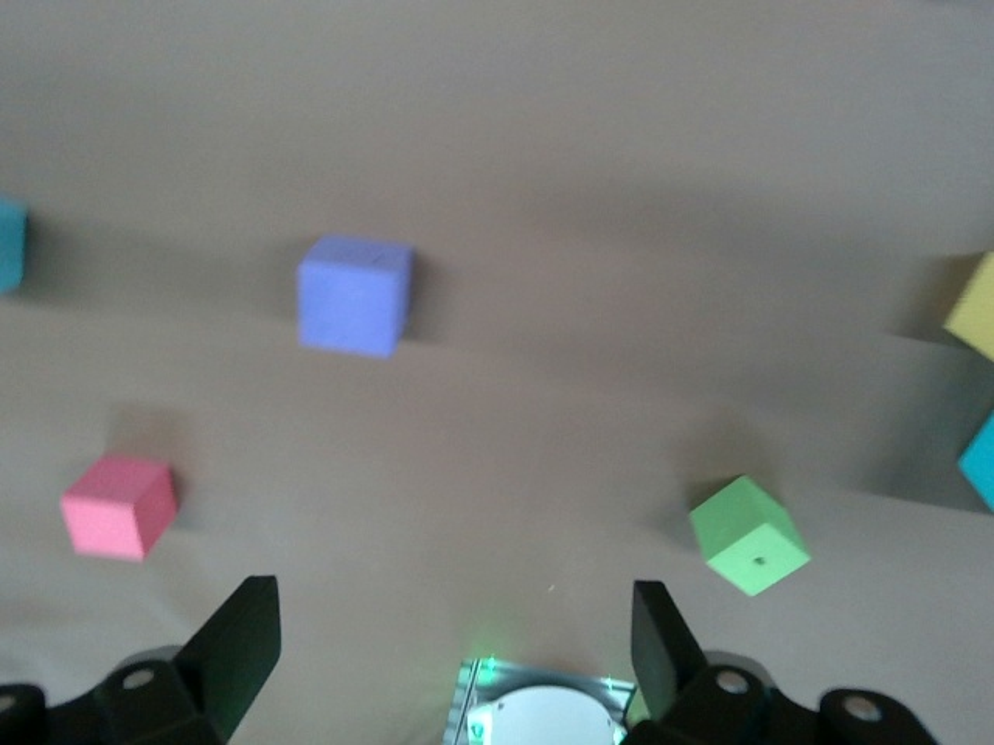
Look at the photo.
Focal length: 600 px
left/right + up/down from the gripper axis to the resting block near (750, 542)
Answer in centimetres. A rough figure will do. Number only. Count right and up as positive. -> (21, -11)
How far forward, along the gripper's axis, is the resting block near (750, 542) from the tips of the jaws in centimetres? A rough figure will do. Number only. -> 30
